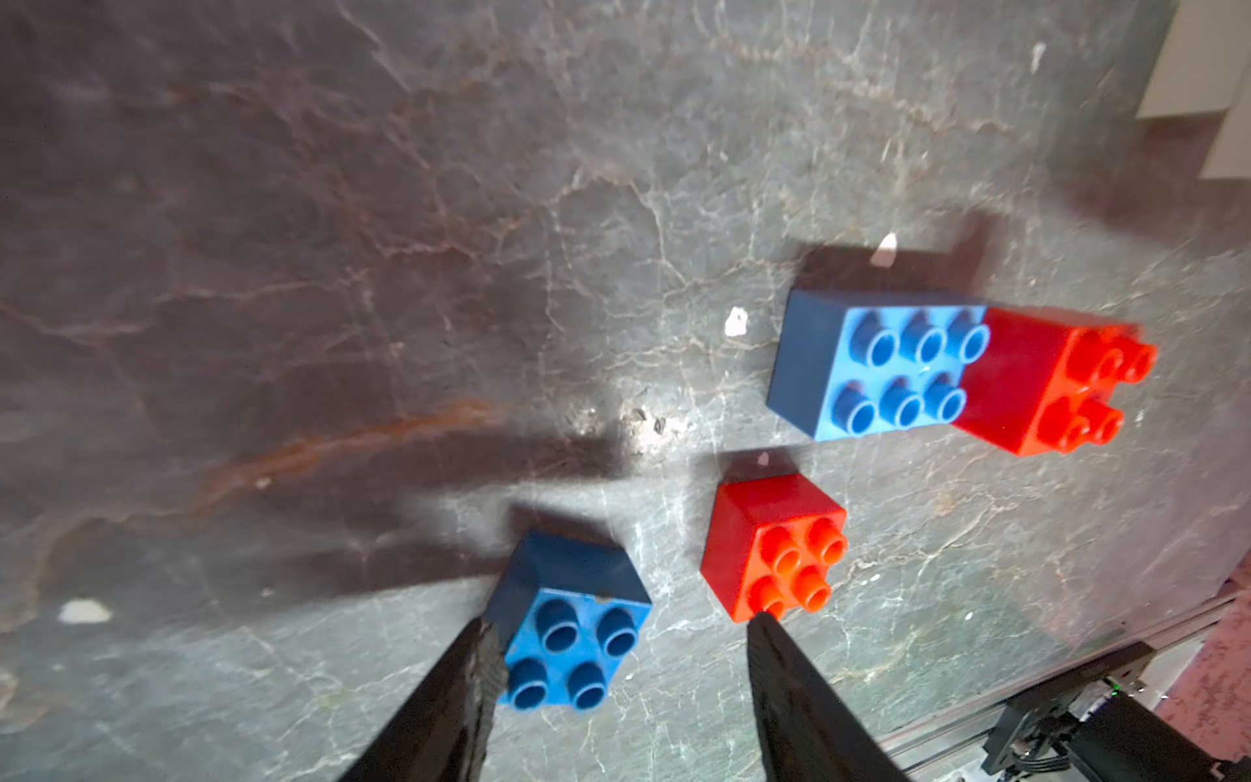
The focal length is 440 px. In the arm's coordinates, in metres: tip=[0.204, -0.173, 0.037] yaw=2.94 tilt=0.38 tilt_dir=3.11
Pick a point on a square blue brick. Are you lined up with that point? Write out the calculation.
Square blue brick: at (569, 650)
Where the gripper would land: (609, 608)
Error right in the image ≈ -0.011 m
Error up in the image ≈ -0.003 m
Image right, in the arm's axes = (cos(yaw), sin(yaw)) = (cos(2.94), sin(2.94)) = (-0.980, 0.200)
Image up, in the arm's axes = (-sin(yaw), cos(yaw)) = (-0.200, -0.980)
Move = error right · image right + error up · image up = -0.011 · (-0.980, 0.200) + (-0.003) · (-0.200, -0.980) = (0.011, 0.001) m
New position = tip + move = (0.204, -0.173) + (0.011, 0.001) = (0.215, -0.172) m
Distance to move = √(0.011² + 0.001²) = 0.011 m
Lined up (within 0.02 m)? 0.011 < 0.02, so yes
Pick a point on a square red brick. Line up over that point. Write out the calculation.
Square red brick: at (1063, 378)
Where the gripper would land: (609, 608)
Error right in the image ≈ 0.108 m
Error up in the image ≈ 0.045 m
Image right, in the arm's axes = (cos(yaw), sin(yaw)) = (cos(2.94), sin(2.94)) = (-0.980, 0.200)
Image up, in the arm's axes = (-sin(yaw), cos(yaw)) = (-0.200, -0.980)
Move = error right · image right + error up · image up = 0.108 · (-0.980, 0.200) + 0.045 · (-0.200, -0.980) = (-0.115, -0.022) m
New position = tip + move = (0.204, -0.173) + (-0.115, -0.022) = (0.089, -0.195) m
Distance to move = √((-0.115)² + (-0.022)²) = 0.117 m
Lined up already (within 0.02 m)? 0.117 ≥ 0.02, so no
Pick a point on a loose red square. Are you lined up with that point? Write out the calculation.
Loose red square: at (775, 549)
Where the gripper would land: (609, 608)
Error right in the image ≈ 0.045 m
Error up in the image ≈ 0.003 m
Image right, in the arm's axes = (cos(yaw), sin(yaw)) = (cos(2.94), sin(2.94)) = (-0.980, 0.200)
Image up, in the arm's axes = (-sin(yaw), cos(yaw)) = (-0.200, -0.980)
Move = error right · image right + error up · image up = 0.045 · (-0.980, 0.200) + 0.003 · (-0.200, -0.980) = (-0.045, 0.006) m
New position = tip + move = (0.204, -0.173) + (-0.045, 0.006) = (0.159, -0.167) m
Distance to move = √((-0.045)² + 0.006²) = 0.045 m
Lined up (within 0.02 m)? 0.045 ≥ 0.02, so no
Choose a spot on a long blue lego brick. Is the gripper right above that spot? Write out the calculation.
Long blue lego brick: at (872, 369)
Where the gripper would land: (609, 608)
Error right in the image ≈ 0.068 m
Error up in the image ≈ 0.046 m
Image right, in the arm's axes = (cos(yaw), sin(yaw)) = (cos(2.94), sin(2.94)) = (-0.980, 0.200)
Image up, in the arm's axes = (-sin(yaw), cos(yaw)) = (-0.200, -0.980)
Move = error right · image right + error up · image up = 0.068 · (-0.980, 0.200) + 0.046 · (-0.200, -0.980) = (-0.076, -0.031) m
New position = tip + move = (0.204, -0.173) + (-0.076, -0.031) = (0.128, -0.204) m
Distance to move = √((-0.076)² + (-0.031)²) = 0.082 m
Lined up (within 0.02 m)? 0.082 ≥ 0.02, so no
